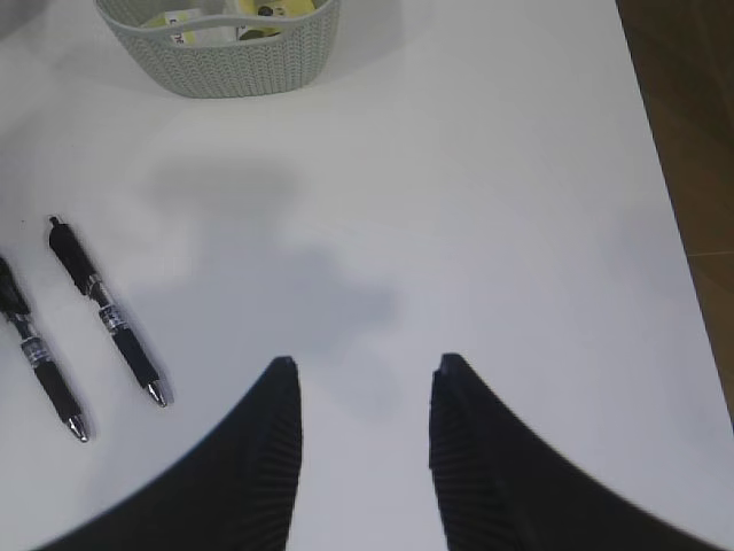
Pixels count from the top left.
<question>Relative to the gripper, where exactly is the basket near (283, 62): left/right, above/below, ahead/behind?</question>
<answer>1.8 inches left, 1.3 inches up and 11.4 inches forward.</answer>
